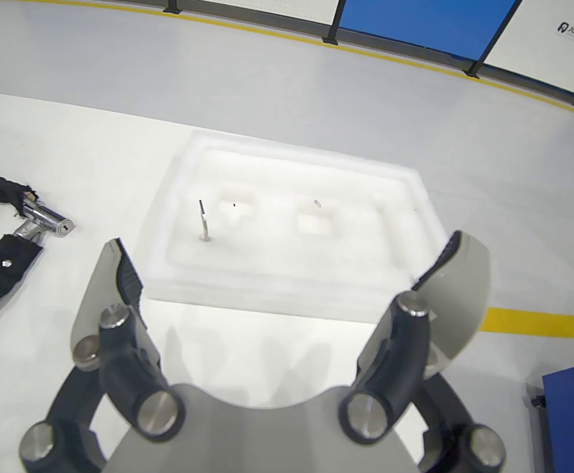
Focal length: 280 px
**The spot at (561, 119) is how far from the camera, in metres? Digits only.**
2.56

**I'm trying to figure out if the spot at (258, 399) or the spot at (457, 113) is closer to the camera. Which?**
spot at (258, 399)

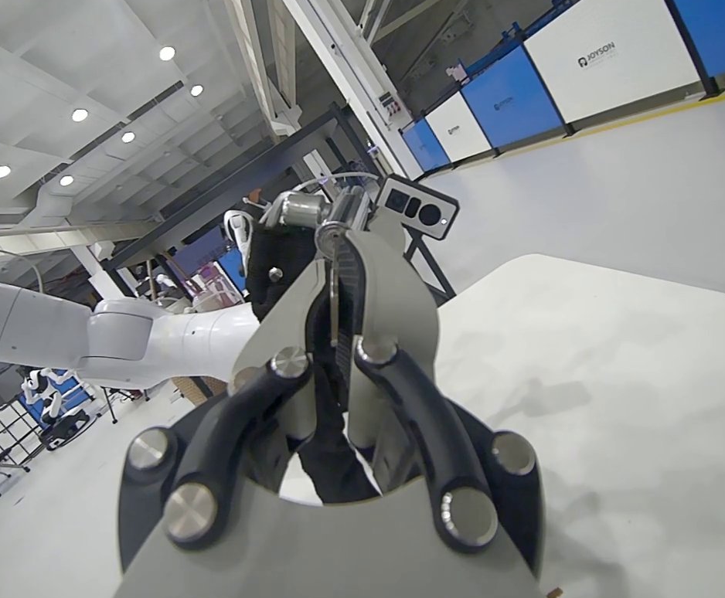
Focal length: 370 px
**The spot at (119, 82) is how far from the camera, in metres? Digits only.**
4.37

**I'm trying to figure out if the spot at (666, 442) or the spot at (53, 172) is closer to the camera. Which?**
spot at (666, 442)

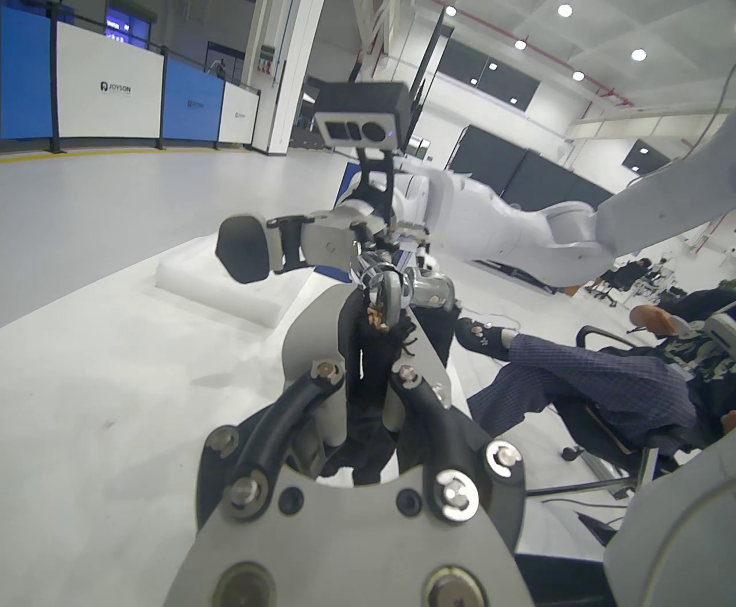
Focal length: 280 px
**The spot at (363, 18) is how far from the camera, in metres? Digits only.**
5.68

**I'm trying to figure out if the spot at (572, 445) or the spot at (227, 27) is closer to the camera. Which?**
spot at (572, 445)

